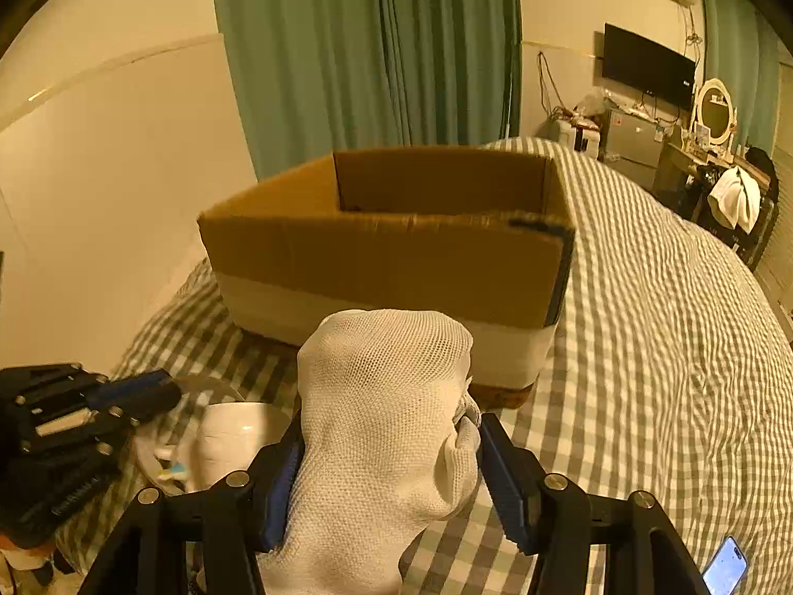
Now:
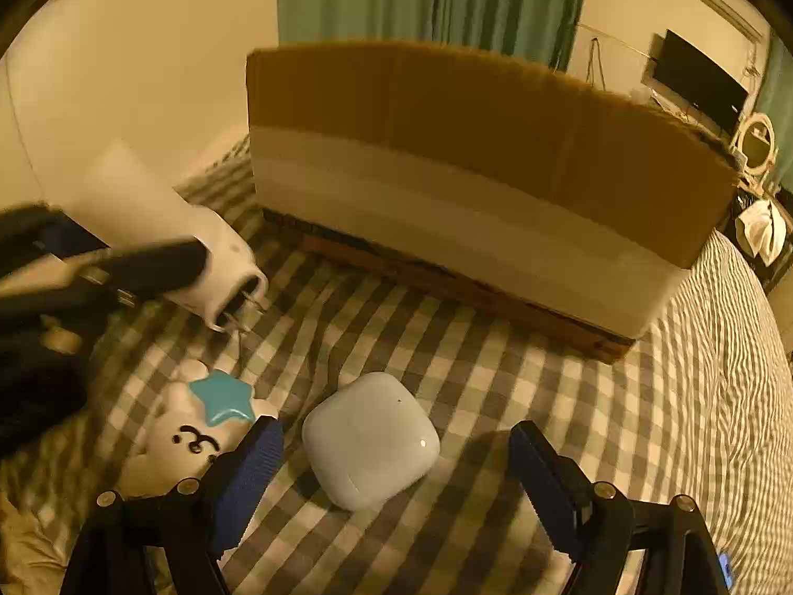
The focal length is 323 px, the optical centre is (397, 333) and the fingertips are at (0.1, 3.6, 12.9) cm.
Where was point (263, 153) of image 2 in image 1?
[228, 294]
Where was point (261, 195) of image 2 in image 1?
[234, 317]
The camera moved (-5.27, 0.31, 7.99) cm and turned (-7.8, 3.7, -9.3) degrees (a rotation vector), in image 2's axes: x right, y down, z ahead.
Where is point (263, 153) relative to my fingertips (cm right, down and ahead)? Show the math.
In image 1: (228, 294)
Lens distortion: too large to triangulate
Depth: about 11.0 cm
Right of the camera: about -5.5 cm
Down from the camera: about -7.4 cm
Offset = (right, down, depth) - fingertips = (-5.5, -7.4, 11.0) - (0.1, 3.6, 12.9) = (-5.6, -11.0, -1.9) cm
Would the fingertips close on that exact spot? no
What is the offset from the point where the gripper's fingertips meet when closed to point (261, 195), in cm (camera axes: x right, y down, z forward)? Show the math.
In image 1: (234, 317)
Lens distortion: too large to triangulate
Depth: about 12.9 cm
Right of the camera: about -6.2 cm
Down from the camera: about -6.3 cm
Offset = (right, down, depth) - fingertips = (-6.2, -6.3, 12.9) - (0.1, 3.6, 12.9) = (-6.3, -9.9, 0.0) cm
Would the fingertips close on that exact spot? no
